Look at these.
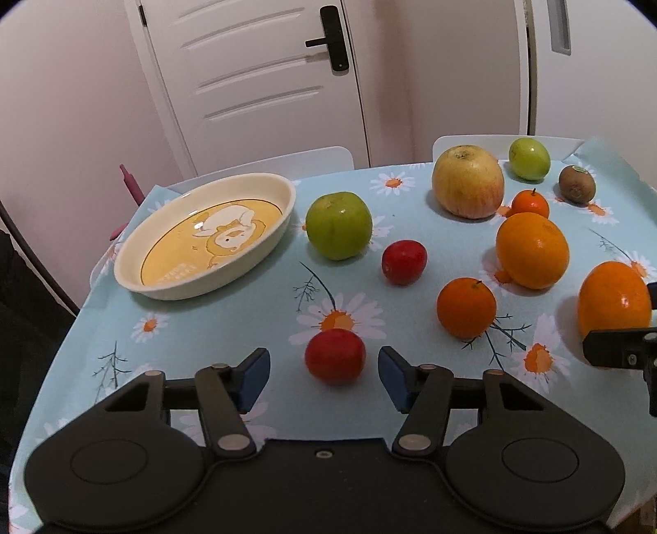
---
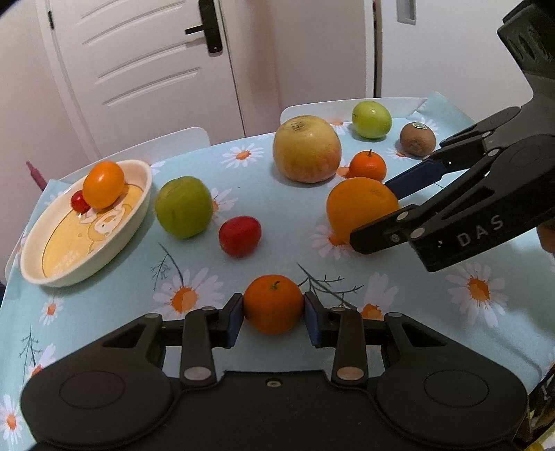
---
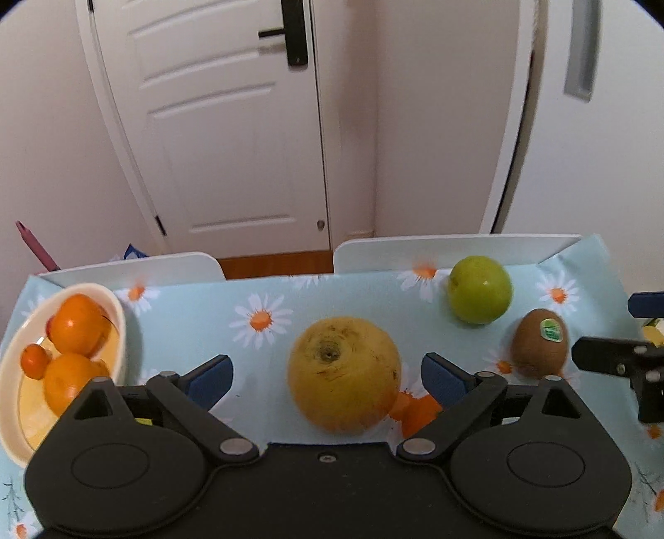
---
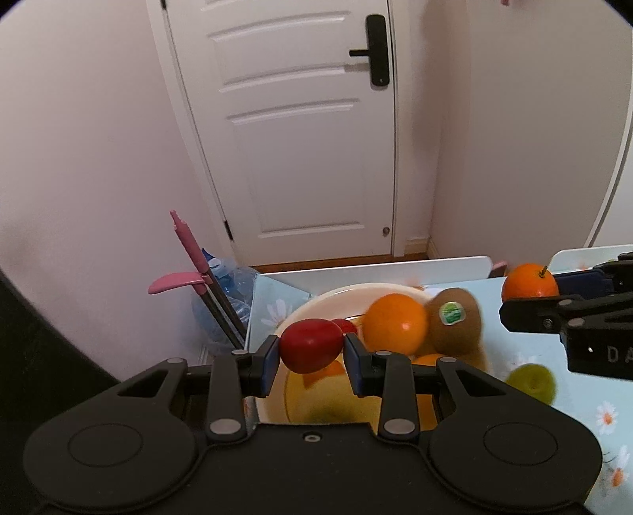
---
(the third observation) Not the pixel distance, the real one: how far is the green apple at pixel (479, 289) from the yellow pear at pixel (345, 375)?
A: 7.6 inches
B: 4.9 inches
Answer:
B
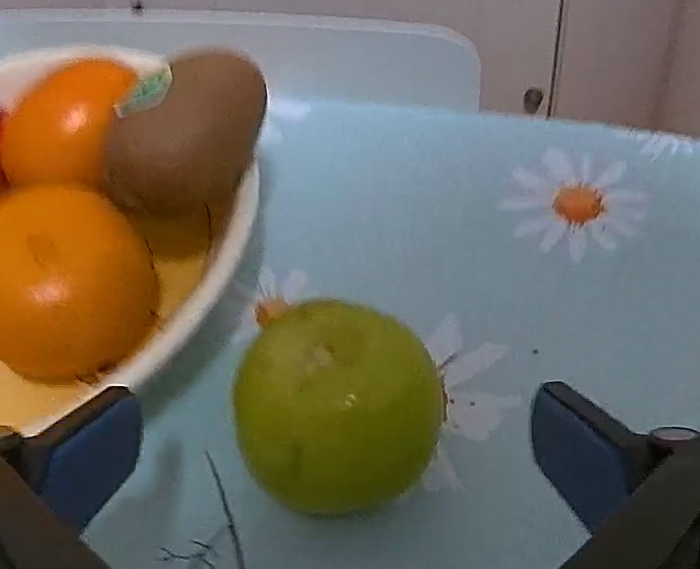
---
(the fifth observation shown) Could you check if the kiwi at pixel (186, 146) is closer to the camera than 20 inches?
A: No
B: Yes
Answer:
B
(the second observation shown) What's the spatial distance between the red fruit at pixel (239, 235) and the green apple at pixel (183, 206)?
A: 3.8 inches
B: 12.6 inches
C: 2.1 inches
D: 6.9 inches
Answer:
C
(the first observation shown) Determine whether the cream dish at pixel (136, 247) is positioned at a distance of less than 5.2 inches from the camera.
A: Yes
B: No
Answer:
B
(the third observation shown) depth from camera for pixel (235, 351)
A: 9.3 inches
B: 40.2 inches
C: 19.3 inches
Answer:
A
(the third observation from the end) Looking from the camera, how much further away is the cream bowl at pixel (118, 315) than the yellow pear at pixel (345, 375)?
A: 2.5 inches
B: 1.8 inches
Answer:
A
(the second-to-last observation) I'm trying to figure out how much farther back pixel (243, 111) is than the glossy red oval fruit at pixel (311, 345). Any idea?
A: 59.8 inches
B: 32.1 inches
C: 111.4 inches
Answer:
B
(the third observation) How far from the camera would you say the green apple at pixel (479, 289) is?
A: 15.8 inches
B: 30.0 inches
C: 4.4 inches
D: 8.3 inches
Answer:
D
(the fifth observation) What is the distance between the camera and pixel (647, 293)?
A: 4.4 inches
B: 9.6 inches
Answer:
B
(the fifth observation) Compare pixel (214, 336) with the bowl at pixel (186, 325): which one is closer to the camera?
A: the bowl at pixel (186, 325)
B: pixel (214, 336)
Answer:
A
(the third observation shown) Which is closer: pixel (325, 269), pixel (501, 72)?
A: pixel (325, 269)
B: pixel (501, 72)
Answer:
B
